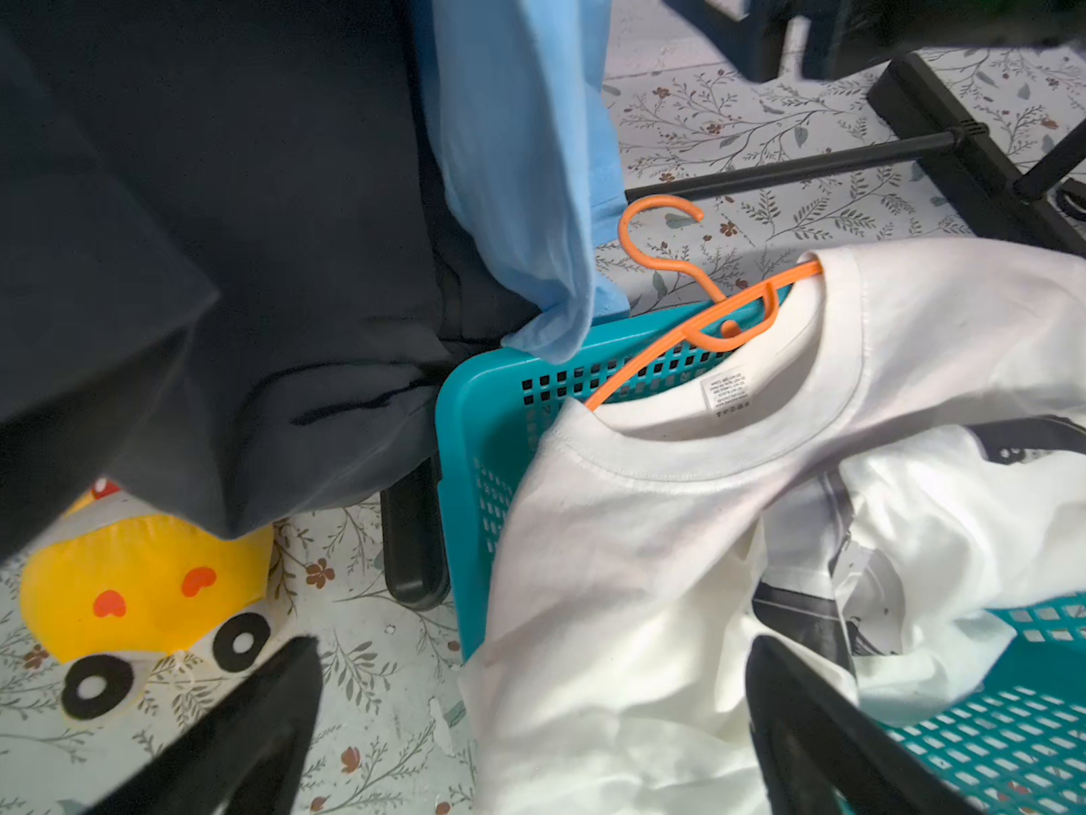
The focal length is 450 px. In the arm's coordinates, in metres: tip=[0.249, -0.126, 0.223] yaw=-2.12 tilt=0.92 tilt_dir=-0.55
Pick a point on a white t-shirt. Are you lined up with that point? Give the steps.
White t-shirt: at (698, 508)
Spot straight below the gripper: (543, 652)
Offset right in the image ≈ 0.069 m
Offset up in the image ≈ 0.054 m
Image right, in the arm's axes = (cos(yaw), sin(yaw)) = (cos(-2.12), sin(-2.12)) = (-0.522, -0.853)
Image up, in the arm's axes = (-sin(yaw), cos(yaw)) = (0.853, -0.522)
Move = offset right × image right + offset up × image up = 0.069 × (-0.522, -0.853) + 0.054 × (0.853, -0.522) = (0.010, -0.087) m
Target = tip + move = (0.249, -0.126) + (0.010, -0.087) = (0.259, -0.213) m
Length of the move = √(0.010² + (-0.087)²) = 0.088 m
Lined up (within 0.02 m)? 0.088 ≥ 0.02, so no
